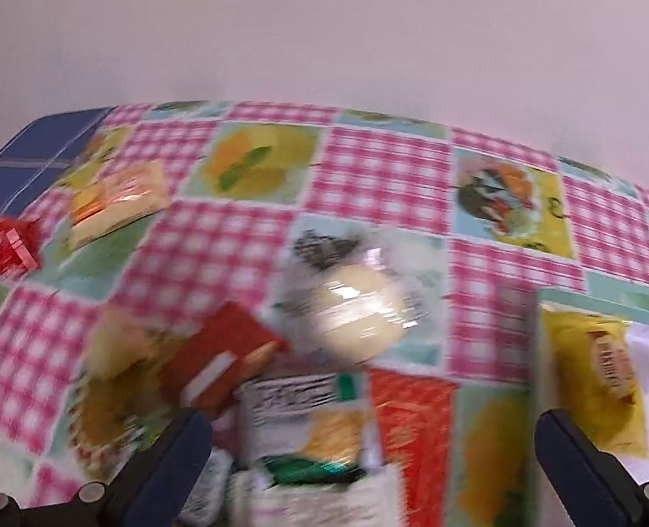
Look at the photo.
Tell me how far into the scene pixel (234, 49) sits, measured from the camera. Its depth is about 16 in.
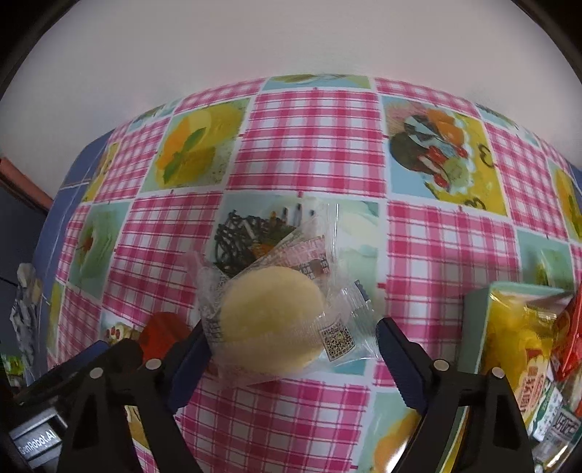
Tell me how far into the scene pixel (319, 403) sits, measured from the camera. Its depth is about 4 in.
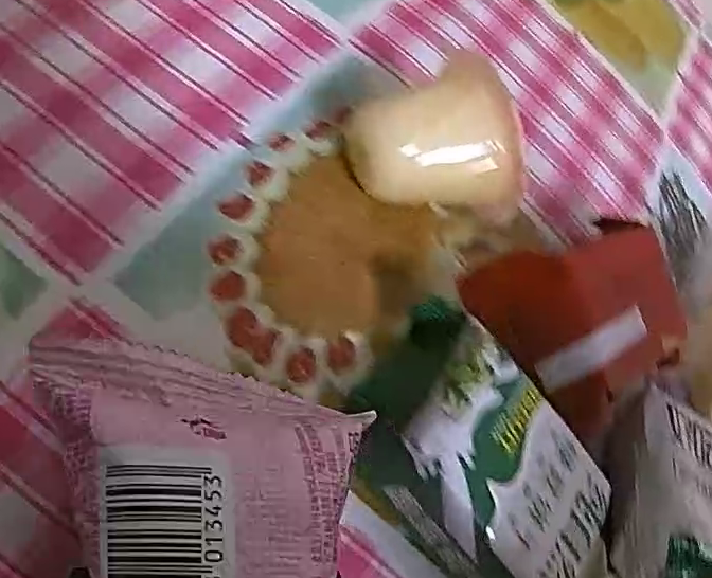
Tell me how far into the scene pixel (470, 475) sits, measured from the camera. Its depth is about 5 in.
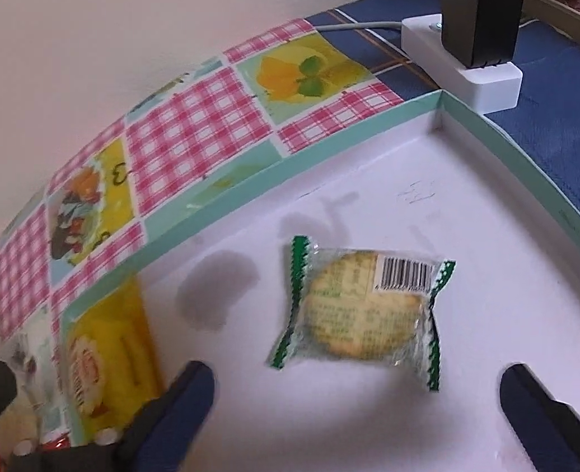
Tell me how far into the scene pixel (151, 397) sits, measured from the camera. Its depth is about 6 in.
